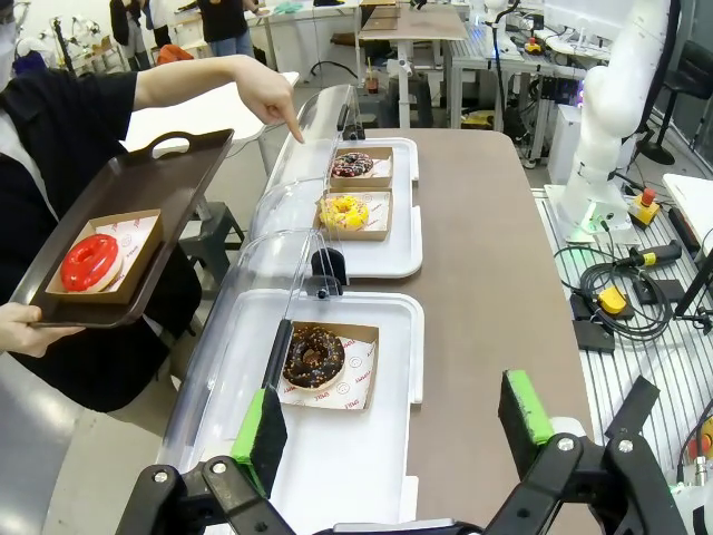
Operator: What's nearer the camera in this picture, point 524,88 or point 392,363? Tell me briefly.
Robot: Point 392,363, by the look of it.
Operator: Give the depth of point 391,289 relative to the camera. Tell me briefly.
Robot: Approximately 0.66 m.
Operator: the camera and point 386,502 less than 0.26 m apart? (Y/N)
Robot: N
